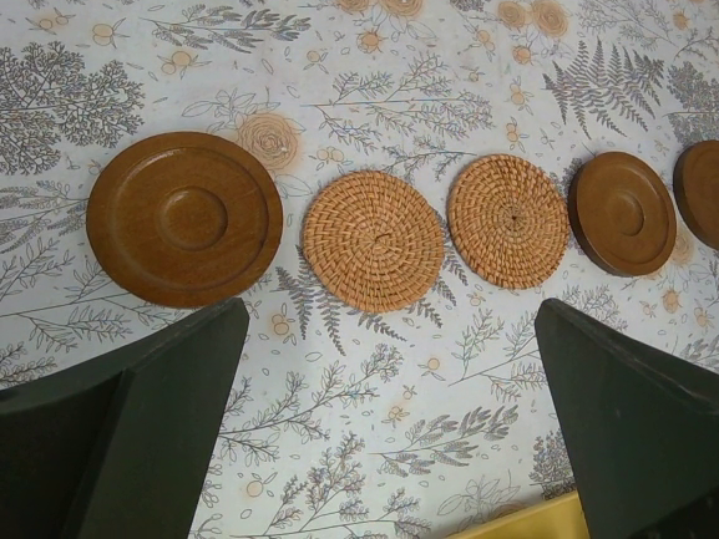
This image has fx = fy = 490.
Left or right of the gripper: the woven coaster seen at (371, 234)?
A: right B: left
B
how far is the woven coaster seen at (371, 234) in front of gripper along the direction its pointing
A: 0.138 m B: 0.072 m
A
how far r the fingers from the yellow tray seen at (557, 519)
A: 0.279 m B: 0.109 m C: 0.174 m D: 0.068 m
A
